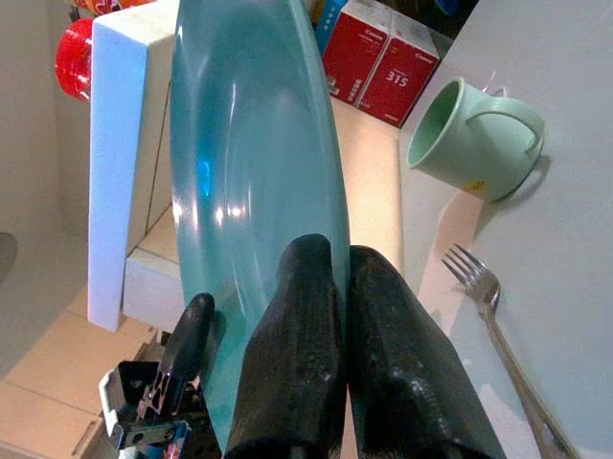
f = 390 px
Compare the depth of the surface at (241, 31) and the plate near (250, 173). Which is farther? the plate near (250, 173)
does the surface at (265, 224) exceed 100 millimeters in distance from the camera yep
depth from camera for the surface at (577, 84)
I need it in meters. 0.275 meters
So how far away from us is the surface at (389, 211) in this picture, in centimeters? 59.0 centimeters
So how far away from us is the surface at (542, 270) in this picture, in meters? 0.237 meters
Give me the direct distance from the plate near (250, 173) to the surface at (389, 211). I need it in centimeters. 43.8 centimeters
